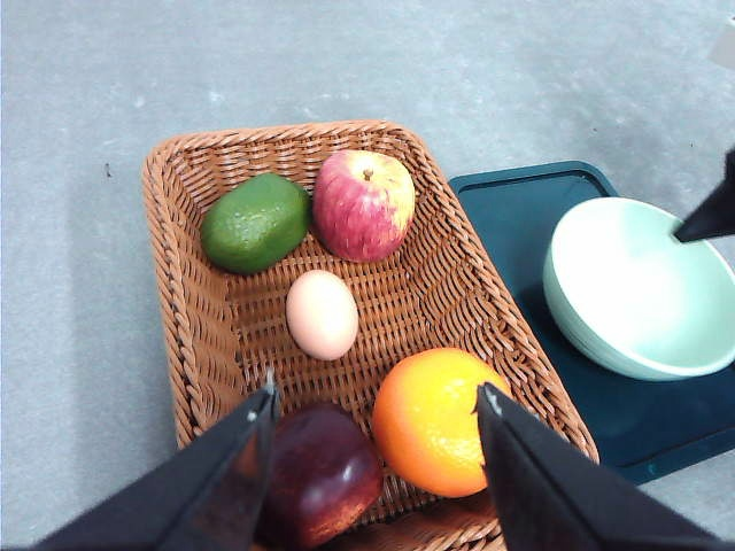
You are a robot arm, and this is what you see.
greater camera distance (the surface at (277, 172), the surface at (503, 460)): The surface at (277, 172)
distance to the surface at (310, 30) minus distance to the surface at (202, 355): 30.3 cm
farther from lens, the surface at (111, 299) or the surface at (509, 263): The surface at (509, 263)
the surface at (231, 522) depth value: 9.4 cm
